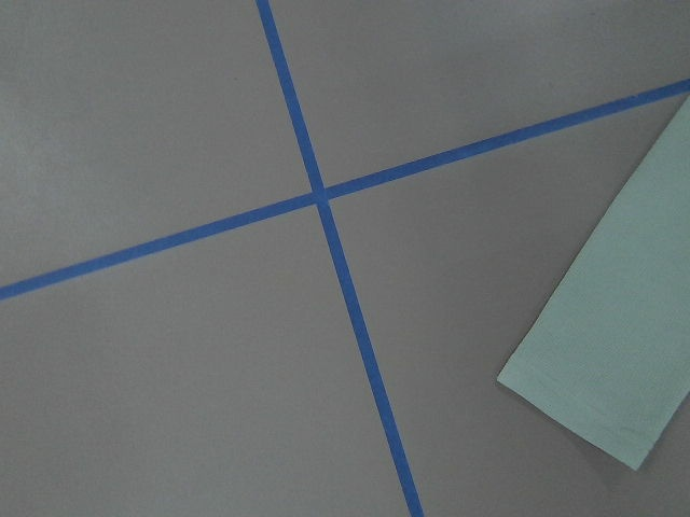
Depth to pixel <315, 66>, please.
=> 41.3 centimeters
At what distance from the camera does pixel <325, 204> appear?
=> 40.3 centimeters
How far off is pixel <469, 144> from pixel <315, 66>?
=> 14.2 centimeters
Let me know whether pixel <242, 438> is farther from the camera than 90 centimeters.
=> no
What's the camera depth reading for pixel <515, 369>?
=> 38.7 centimeters
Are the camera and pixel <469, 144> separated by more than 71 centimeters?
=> no
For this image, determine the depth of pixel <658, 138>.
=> 40.1 centimeters
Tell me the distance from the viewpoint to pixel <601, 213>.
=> 39.7 centimeters
